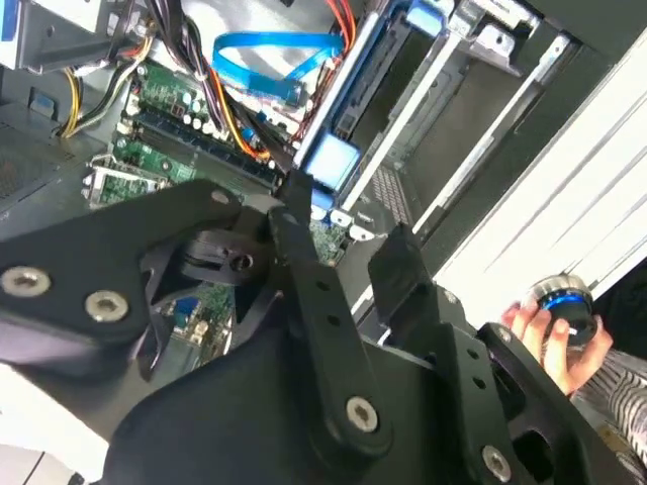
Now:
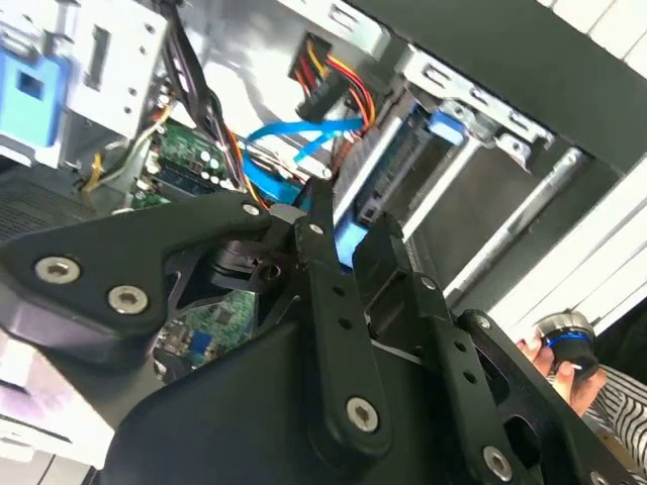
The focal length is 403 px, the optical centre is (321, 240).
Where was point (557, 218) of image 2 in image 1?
[544, 118]
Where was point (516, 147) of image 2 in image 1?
[498, 40]
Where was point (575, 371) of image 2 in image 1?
[572, 333]
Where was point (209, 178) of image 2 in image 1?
[191, 122]
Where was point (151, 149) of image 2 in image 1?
[131, 91]
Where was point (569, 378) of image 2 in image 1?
[564, 335]
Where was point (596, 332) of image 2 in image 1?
[594, 296]
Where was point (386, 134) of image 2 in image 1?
[363, 32]
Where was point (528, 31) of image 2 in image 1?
out of view
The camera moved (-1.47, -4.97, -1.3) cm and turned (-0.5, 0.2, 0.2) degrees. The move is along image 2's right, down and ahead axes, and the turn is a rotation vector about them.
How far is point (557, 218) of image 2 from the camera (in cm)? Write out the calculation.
Same point in image 1: (544, 118)
Lens distortion: small
With the camera's turn undone = (544, 118) rotated by (0.5, -0.2, -0.2) degrees = (542, 114)
Parallax in y = 114 − 218 = -104 px
Pixels from centre = 114 − 240 = -126 px
Depth = (focal length × move down − pixels from centre × move ahead) / parallax = (403 × (-4.97) − (-126) × (-1.3)) / (-104) = (-2002.91 − 163.8) / (-104) = -2166.71 / (-104) = 20.8 cm
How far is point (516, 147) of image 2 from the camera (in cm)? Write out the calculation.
Same point in image 1: (498, 40)
Lens distortion: small
With the camera's turn undone = (498, 40) rotated by (0.5, -0.2, -0.2) degrees = (496, 35)
Parallax in y = 35 − 147 = -112 px
Pixels from centre = 35 − 240 = -205 px
Depth = (focal length × move down − pixels from centre × move ahead) / parallax = (403 × (-4.97) − (-205) × (-1.3)) / (-112) = (-2002.91 − 266.5) / (-112) = -2269.41 / (-112) = 20.3 cm
